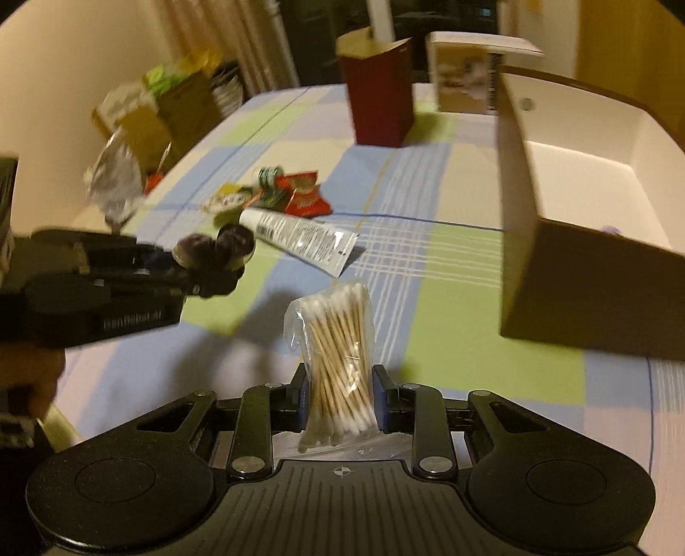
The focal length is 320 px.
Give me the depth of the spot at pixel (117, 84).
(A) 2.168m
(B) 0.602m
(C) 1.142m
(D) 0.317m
(C)

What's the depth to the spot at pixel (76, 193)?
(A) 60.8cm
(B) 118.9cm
(B)

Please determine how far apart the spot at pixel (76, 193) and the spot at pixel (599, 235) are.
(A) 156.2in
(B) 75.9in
(B)

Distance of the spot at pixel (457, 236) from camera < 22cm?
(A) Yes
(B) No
(B)

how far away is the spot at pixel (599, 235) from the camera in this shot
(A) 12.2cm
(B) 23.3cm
(A)

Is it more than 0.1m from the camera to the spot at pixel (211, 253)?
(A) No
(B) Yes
(B)

